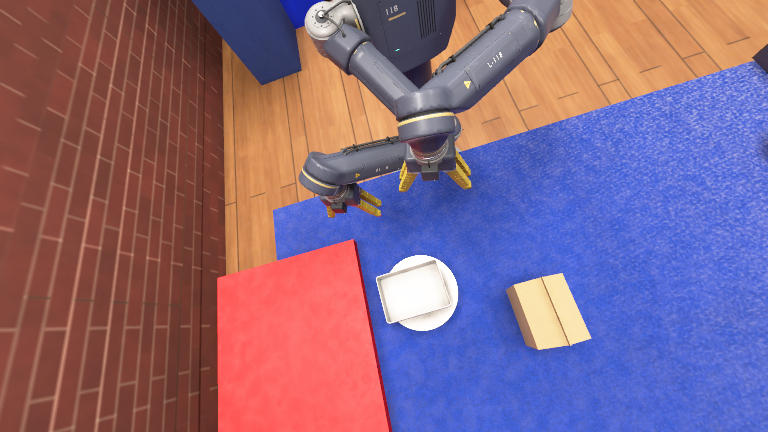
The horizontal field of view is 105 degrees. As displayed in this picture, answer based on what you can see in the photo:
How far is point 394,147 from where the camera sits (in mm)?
694

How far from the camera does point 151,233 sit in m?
1.668

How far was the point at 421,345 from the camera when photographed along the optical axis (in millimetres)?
1010

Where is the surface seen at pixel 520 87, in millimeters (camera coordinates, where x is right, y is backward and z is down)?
(970, -2110, -913)

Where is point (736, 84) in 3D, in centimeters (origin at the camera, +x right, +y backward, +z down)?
(125.5, -105.7, -46.8)

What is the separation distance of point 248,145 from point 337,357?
2089 millimetres

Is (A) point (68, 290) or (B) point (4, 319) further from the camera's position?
(A) point (68, 290)

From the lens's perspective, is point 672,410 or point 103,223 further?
point 103,223

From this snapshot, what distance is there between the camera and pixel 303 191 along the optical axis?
7.333 feet

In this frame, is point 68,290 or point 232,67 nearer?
point 68,290

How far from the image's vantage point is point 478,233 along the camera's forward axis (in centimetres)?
109.0

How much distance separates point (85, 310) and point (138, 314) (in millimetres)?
231

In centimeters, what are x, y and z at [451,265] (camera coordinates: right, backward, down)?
(24.4, -107.4, 17.9)

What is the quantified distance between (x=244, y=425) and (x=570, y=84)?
2591mm

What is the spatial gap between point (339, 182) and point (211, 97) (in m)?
2.592

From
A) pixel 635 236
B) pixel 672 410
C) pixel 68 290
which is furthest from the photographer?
pixel 68 290

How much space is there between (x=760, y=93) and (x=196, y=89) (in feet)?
10.563

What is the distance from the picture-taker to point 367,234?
3.893 ft

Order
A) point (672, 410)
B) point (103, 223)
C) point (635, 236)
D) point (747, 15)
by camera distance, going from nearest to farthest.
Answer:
point (672, 410), point (635, 236), point (103, 223), point (747, 15)

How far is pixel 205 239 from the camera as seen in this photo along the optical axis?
2.053 meters

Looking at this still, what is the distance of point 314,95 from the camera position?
8.294ft

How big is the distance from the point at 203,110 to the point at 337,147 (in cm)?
117.8

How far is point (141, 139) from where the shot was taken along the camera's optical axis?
1.780 meters
